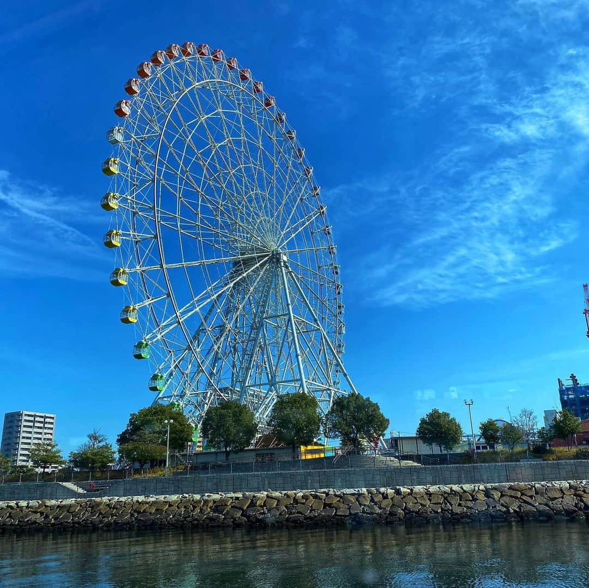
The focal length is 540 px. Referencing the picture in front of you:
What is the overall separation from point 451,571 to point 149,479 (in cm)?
2384

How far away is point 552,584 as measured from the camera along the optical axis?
1306 centimetres

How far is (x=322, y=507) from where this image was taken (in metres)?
27.5

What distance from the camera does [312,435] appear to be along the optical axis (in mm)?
43781

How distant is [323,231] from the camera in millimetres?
60094

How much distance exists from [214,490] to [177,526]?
4.91 m

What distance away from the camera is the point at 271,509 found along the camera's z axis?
27.8 meters

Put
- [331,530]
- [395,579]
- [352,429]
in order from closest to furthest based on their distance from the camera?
1. [395,579]
2. [331,530]
3. [352,429]

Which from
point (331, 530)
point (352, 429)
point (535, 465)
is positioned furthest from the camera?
point (352, 429)

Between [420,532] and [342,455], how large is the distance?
15.9 m

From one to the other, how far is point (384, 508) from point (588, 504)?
950 cm

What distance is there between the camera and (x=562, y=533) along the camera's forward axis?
2039cm

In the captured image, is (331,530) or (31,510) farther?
(31,510)

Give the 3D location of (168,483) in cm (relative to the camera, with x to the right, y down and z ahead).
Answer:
(-780, 1175, 3375)

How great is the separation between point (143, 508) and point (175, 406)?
52.5 ft

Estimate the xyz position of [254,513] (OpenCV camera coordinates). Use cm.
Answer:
(-203, 1126, 2792)

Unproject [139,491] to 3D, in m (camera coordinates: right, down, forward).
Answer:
(-9.71, 12.43, 34.12)

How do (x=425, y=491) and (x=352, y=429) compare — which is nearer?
(x=425, y=491)

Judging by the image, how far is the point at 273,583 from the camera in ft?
46.9

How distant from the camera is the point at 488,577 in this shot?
1398 cm

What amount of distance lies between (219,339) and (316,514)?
21.6 meters

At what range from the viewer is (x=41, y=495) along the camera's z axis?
3566cm

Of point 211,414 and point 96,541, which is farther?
point 211,414
